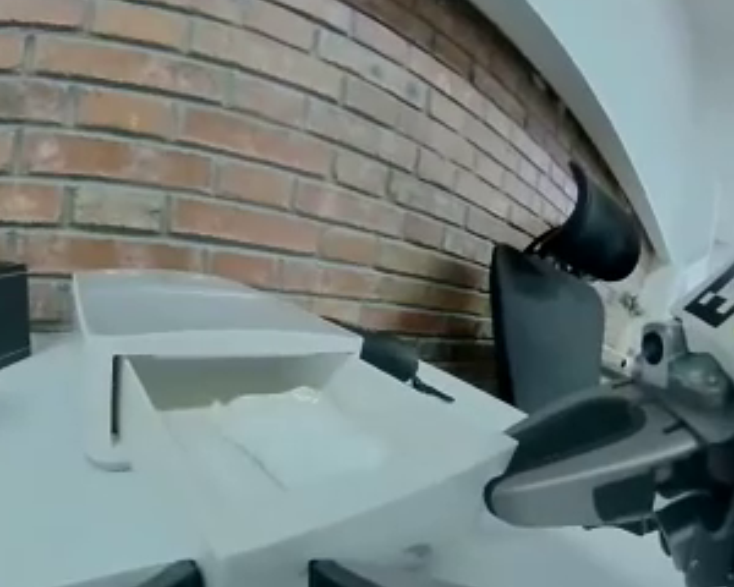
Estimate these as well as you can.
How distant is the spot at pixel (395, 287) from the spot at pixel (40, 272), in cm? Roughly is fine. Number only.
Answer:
58
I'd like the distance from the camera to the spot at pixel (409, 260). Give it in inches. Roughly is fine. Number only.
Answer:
29
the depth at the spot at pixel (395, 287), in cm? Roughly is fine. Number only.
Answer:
72
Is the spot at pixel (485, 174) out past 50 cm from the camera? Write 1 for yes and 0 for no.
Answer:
1
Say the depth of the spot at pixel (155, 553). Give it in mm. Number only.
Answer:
115
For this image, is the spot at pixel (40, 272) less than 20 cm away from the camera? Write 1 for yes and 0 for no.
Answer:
0
